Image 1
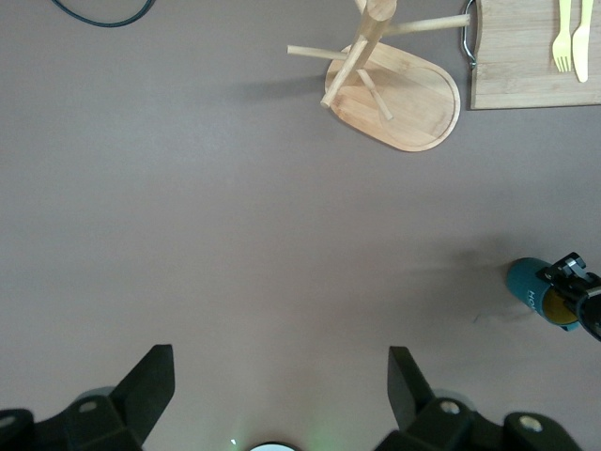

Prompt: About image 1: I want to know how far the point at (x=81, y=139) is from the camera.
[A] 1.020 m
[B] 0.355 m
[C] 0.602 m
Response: [C]

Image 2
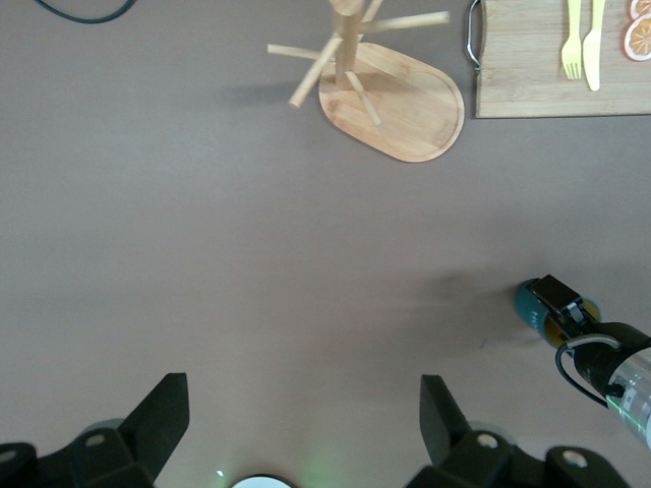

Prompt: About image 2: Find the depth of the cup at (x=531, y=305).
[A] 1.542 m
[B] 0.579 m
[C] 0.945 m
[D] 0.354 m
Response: [B]

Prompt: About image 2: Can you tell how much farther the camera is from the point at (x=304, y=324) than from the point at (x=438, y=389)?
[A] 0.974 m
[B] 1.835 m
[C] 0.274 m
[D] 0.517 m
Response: [D]

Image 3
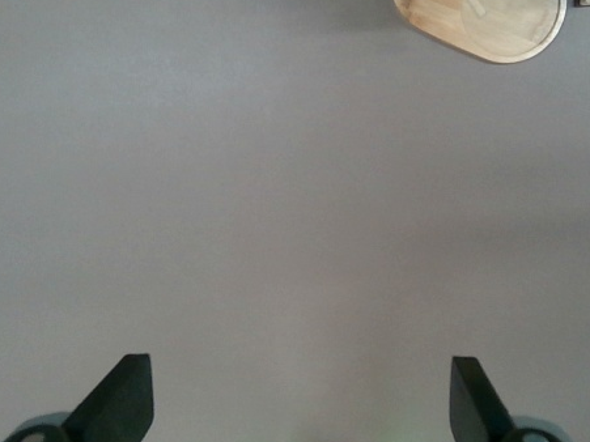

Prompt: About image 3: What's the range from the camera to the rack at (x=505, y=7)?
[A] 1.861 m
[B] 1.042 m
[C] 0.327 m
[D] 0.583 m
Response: [D]

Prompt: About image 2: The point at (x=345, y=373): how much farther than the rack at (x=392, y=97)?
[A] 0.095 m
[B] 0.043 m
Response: [A]

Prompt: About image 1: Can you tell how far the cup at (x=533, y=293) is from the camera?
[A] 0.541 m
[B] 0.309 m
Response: [A]

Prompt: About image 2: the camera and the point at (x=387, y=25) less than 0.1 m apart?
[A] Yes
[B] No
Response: [B]

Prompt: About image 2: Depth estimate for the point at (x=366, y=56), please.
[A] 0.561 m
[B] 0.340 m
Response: [A]

